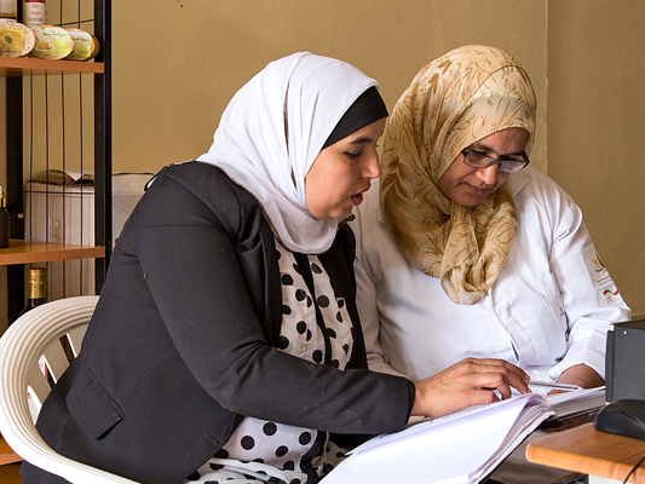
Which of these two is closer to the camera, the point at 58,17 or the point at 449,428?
the point at 449,428

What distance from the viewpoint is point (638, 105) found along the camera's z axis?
4.21 metres

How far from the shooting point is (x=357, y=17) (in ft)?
9.16

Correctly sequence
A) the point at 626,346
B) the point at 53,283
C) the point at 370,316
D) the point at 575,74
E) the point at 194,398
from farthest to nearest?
the point at 575,74
the point at 53,283
the point at 370,316
the point at 194,398
the point at 626,346

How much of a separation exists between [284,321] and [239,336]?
153mm

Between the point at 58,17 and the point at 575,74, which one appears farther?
the point at 575,74

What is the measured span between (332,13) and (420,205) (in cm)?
123

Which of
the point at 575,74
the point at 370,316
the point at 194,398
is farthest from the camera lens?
the point at 575,74

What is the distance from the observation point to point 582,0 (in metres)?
3.74

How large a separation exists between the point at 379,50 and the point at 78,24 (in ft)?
3.69

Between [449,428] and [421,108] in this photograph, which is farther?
[421,108]

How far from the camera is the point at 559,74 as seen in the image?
3.65 meters

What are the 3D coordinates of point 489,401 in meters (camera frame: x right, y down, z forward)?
(0.23, 0.22, 1.15)

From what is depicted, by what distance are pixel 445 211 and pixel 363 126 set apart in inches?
20.2

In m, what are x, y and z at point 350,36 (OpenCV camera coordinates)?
(0.09, -0.70, 2.78)

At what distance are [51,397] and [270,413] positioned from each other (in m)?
0.45

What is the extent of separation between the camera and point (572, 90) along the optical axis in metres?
3.73

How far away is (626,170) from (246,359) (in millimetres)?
3480

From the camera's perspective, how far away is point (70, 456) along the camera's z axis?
1.26 metres

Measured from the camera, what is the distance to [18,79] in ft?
6.73

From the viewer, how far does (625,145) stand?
4.11 m

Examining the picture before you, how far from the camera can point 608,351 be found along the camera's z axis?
102 centimetres

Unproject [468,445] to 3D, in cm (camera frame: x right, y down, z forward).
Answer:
(18, 25, 98)
